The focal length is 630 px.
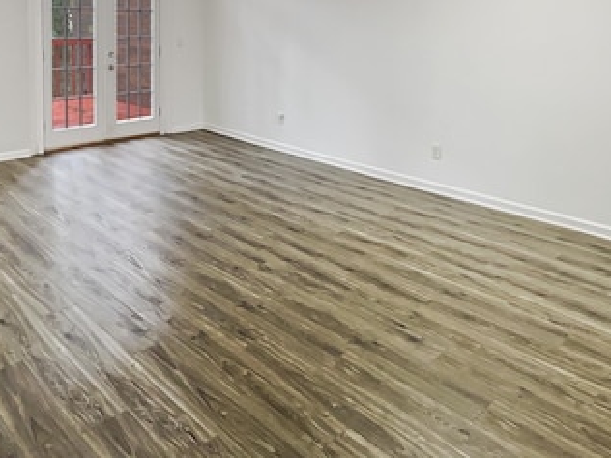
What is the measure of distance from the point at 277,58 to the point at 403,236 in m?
3.15

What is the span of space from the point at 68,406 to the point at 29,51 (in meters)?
4.72

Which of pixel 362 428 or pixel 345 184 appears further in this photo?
pixel 345 184

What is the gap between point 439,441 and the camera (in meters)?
2.52

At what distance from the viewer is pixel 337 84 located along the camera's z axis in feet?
21.0

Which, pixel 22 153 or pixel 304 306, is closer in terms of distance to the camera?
pixel 304 306

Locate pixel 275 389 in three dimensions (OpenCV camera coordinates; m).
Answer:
(-0.14, 0.67, 2.72)

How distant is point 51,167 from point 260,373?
4087 millimetres

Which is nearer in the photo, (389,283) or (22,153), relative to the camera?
(389,283)

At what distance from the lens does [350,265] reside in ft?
13.4

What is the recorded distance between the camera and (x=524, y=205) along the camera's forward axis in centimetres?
530

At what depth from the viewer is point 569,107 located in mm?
4889

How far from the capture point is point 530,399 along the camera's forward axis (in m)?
2.85

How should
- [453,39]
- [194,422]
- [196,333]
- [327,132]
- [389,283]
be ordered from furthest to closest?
[327,132]
[453,39]
[389,283]
[196,333]
[194,422]

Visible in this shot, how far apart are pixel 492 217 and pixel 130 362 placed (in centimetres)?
342

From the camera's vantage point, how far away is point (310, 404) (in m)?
2.64

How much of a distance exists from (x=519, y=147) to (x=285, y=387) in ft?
10.9

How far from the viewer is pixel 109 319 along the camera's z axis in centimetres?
315

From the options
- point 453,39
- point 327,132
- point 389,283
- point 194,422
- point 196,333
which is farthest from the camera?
point 327,132

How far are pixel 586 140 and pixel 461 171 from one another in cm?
107

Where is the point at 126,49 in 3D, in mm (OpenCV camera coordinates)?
(-2111, -2121, 7040)

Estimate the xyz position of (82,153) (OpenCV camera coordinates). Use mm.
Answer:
(-2441, -822, 6535)

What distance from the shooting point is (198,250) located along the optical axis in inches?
163
